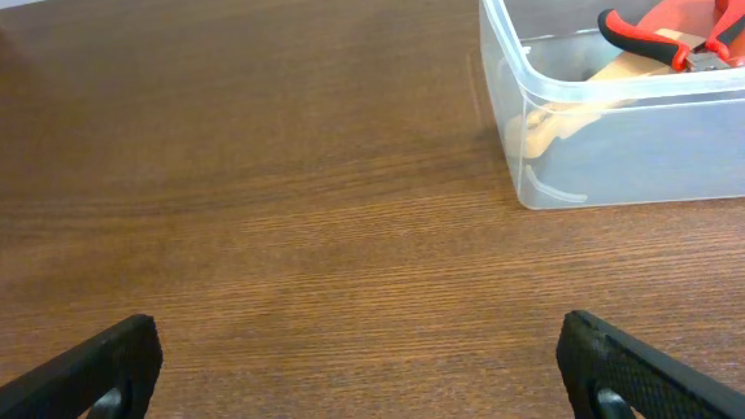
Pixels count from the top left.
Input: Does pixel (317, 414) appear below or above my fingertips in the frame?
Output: below
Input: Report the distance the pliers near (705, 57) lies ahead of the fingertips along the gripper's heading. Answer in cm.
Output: 16.6 cm
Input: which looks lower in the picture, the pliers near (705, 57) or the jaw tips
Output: the jaw tips
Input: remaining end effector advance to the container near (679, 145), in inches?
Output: 4.1 in
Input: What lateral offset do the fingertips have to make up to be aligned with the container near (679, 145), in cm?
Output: right by 14.1 cm
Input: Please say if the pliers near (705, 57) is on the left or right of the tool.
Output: right
